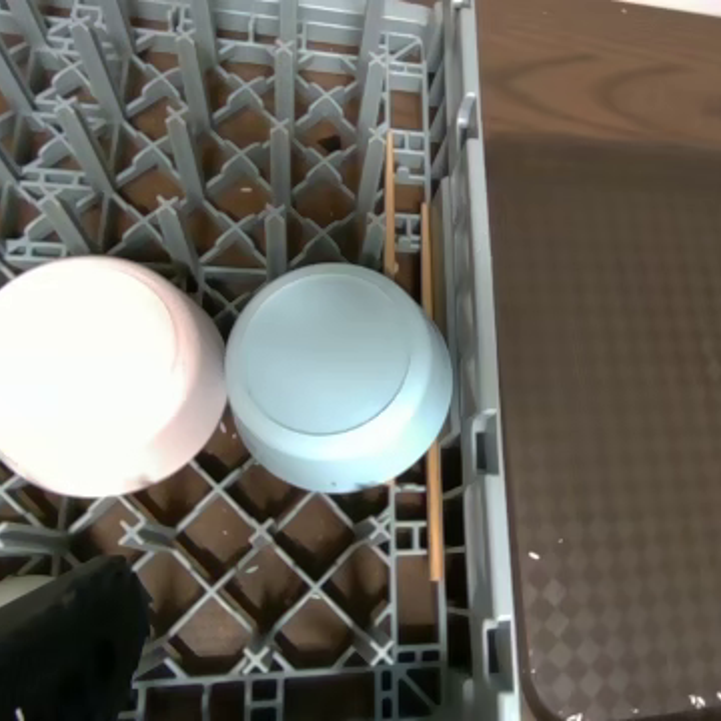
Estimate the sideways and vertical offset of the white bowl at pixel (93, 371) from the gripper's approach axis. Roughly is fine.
To line the gripper up with the white bowl at pixel (93, 371) in its own frame, it should move 16 centimetres to the left and 6 centimetres down.
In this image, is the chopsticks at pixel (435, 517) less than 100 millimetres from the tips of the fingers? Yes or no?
no
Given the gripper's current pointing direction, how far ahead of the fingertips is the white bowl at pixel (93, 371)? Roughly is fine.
Around 18 centimetres forward.
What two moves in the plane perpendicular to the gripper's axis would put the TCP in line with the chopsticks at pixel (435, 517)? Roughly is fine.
The gripper should go 1 centimetre to the left and 17 centimetres down.
